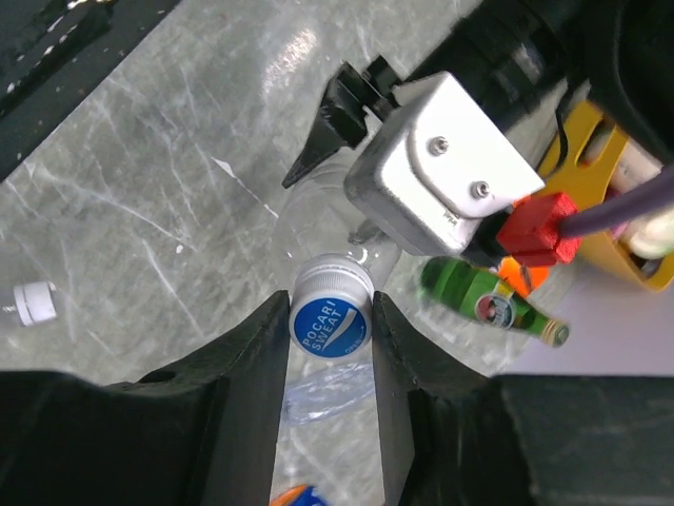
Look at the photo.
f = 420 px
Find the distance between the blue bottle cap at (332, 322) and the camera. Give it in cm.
13.6 cm.
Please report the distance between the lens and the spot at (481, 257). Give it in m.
0.140 m.
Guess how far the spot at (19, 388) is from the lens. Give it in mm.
34 mm.
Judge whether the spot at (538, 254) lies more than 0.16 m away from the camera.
Nope.
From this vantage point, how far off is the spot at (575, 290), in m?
0.750 m.
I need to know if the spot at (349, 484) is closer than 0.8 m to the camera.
Yep.
